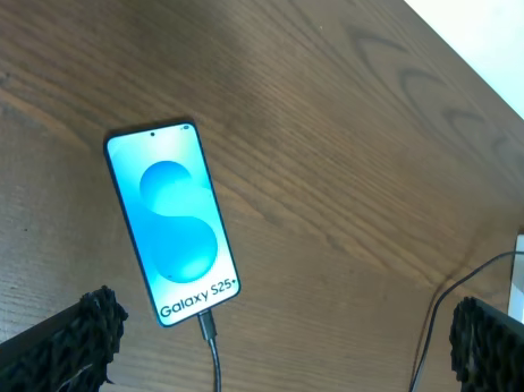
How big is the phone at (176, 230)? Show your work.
Actual size ≈ 15.8 cm
Endpoints: (147, 127), (199, 312)
Size in the image = √((199 - 147)² + (312 - 127)²) = 192 px
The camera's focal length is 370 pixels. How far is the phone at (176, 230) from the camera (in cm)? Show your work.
Distance = focal length × actual size / size in the image = 370 × 15.8 / 192 = 30.4 cm
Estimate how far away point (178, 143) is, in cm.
30.6
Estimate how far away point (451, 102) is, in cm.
55.0
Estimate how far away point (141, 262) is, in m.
0.286
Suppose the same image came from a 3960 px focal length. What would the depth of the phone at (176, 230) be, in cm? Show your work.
Distance = focal length × actual size / size in the image = 3960 × 15.8 / 192 = 325.9 cm
